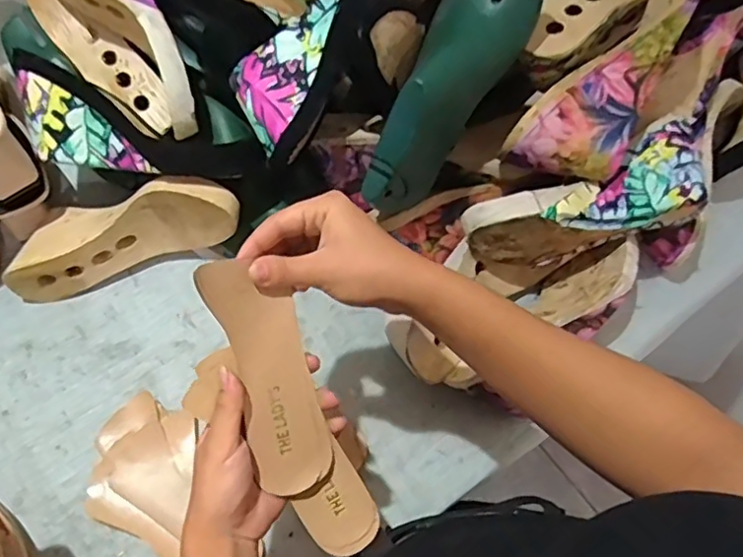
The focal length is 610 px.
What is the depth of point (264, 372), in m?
0.387
